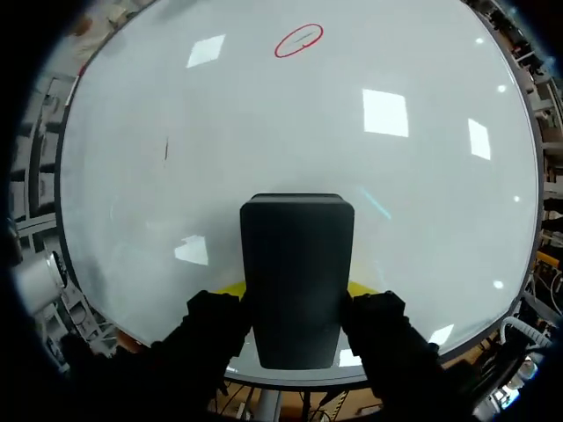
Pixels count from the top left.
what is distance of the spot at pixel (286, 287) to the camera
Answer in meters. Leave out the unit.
0.082

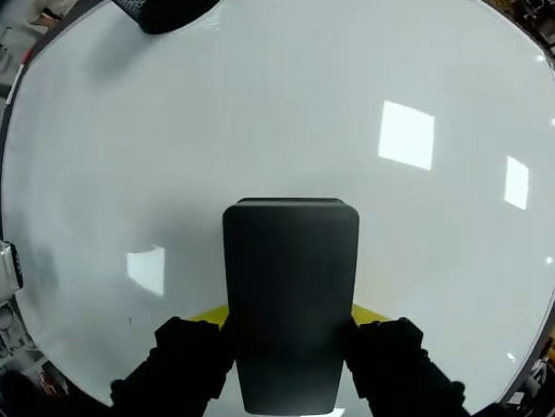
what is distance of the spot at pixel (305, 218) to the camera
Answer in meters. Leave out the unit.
0.079

